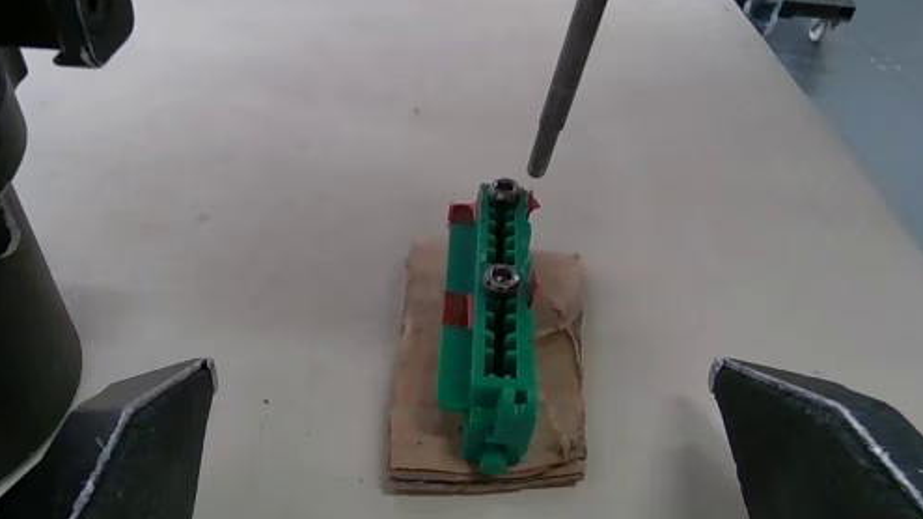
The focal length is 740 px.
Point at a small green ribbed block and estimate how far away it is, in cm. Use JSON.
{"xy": [489, 357], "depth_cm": 9.9}
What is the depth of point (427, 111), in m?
0.171
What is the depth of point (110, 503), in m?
0.070
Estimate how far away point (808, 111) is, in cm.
17.3
